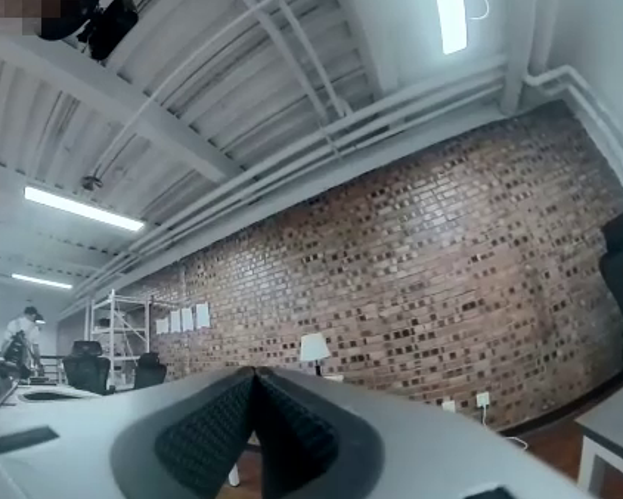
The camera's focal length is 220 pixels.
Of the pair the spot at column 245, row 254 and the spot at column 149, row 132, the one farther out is the spot at column 245, row 254.
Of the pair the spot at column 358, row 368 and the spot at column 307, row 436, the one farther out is the spot at column 358, row 368.
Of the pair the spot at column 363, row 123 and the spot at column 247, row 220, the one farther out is the spot at column 247, row 220.
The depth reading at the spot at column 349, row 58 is 1.4 m.
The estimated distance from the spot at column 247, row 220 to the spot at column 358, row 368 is 1.7 m.
